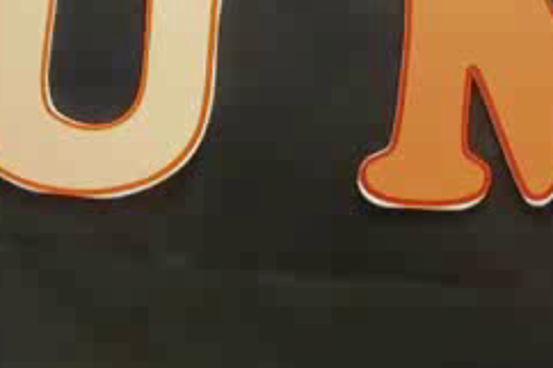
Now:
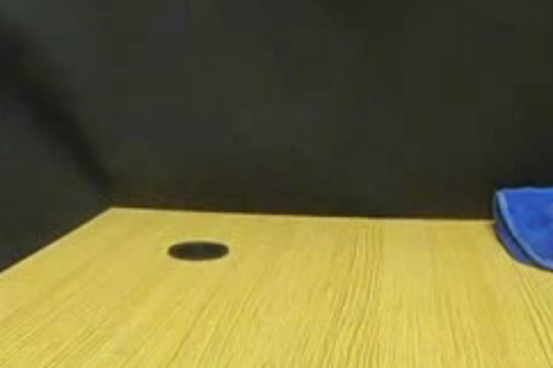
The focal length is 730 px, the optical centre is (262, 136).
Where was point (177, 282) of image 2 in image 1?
out of view
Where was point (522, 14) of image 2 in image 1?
[280, 350]
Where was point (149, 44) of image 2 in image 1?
out of view
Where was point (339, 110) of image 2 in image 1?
out of view
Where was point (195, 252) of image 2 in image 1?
out of view
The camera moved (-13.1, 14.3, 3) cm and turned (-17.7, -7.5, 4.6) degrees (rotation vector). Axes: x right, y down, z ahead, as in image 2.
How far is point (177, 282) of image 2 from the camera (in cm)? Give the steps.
In image 1: out of view, so can't triangulate
Depth by eye ≈ 56.5 cm
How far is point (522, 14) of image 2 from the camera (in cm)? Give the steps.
In image 1: (280, 350)
Lens distortion: too large to triangulate
Depth by eye ≈ 65.3 cm
